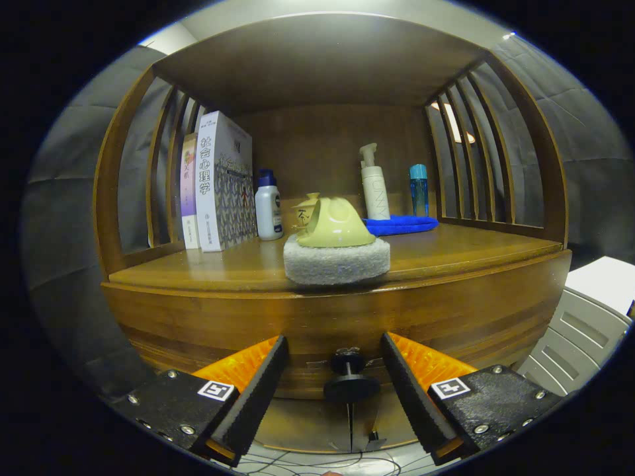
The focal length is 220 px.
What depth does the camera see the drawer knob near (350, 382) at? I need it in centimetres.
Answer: around 9.6 centimeters
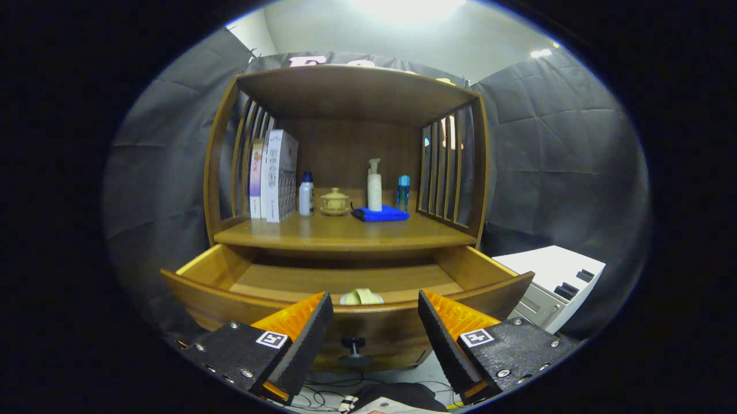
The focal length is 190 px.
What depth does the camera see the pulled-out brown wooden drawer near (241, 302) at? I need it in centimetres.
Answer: around 13.1 centimeters
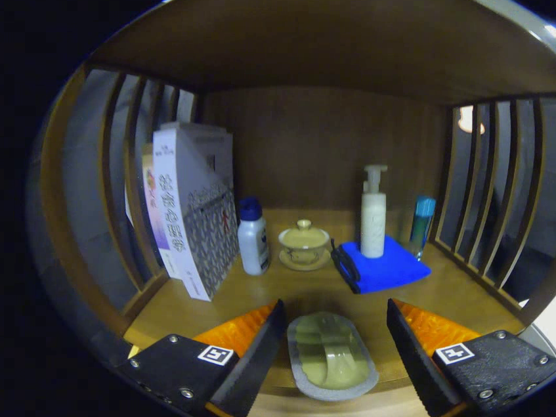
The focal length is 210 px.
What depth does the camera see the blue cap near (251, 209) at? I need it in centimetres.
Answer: around 30.6 centimeters
